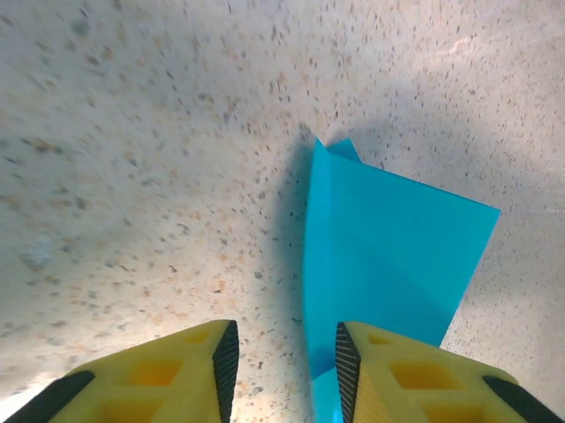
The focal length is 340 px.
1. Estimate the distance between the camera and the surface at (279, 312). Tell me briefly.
Depth: 0.16 metres.
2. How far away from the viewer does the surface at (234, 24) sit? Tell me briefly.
Looks like 0.14 metres.
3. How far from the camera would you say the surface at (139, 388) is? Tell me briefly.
I'd estimate 0.06 metres.
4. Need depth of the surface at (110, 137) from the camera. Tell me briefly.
Close to 0.11 metres.
